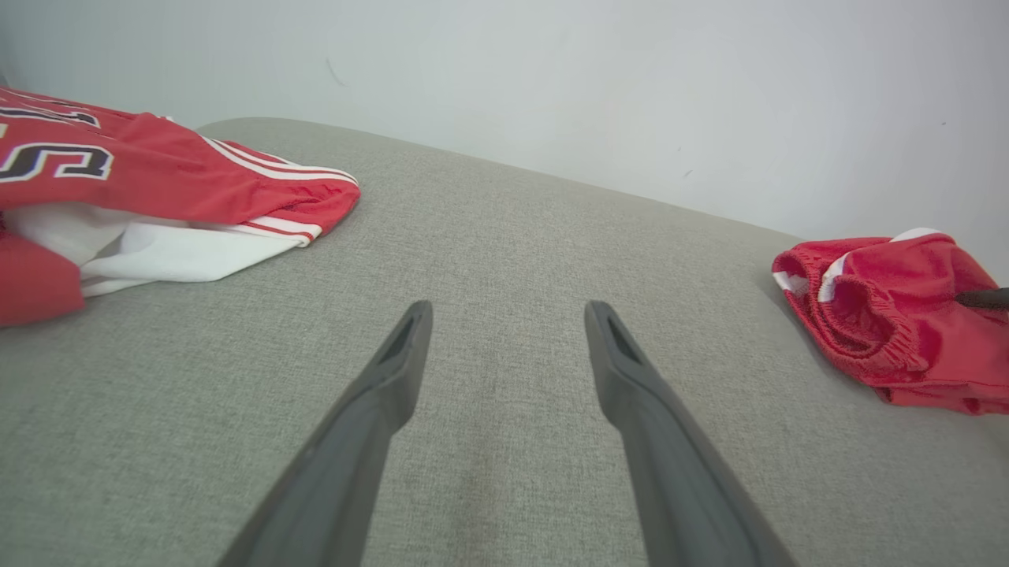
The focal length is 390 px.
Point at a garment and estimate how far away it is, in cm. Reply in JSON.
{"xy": [919, 345], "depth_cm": 22.3}
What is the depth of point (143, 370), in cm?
16.0
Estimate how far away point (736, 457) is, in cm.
19.0
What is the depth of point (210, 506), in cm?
13.4
